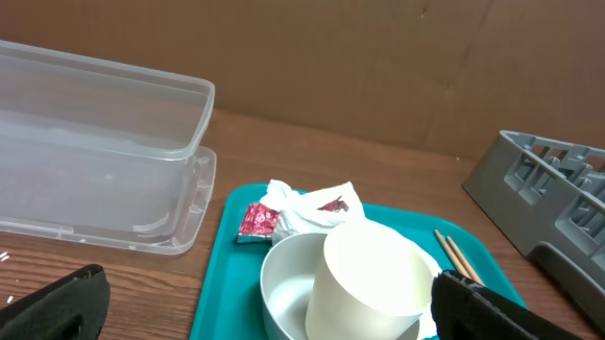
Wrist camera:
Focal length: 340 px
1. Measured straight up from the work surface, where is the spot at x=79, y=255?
0.000 m
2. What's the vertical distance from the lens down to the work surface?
0.244 m
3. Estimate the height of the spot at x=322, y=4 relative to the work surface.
0.201 m
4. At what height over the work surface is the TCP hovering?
0.167 m
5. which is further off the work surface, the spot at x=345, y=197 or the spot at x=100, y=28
the spot at x=100, y=28
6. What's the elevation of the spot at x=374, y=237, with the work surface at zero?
0.093 m
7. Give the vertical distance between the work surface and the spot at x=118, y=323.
0.000 m
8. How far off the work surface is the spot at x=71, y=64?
0.093 m
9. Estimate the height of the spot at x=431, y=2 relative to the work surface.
0.240 m
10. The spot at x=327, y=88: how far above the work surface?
0.074 m
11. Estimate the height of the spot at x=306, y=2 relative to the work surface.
0.200 m
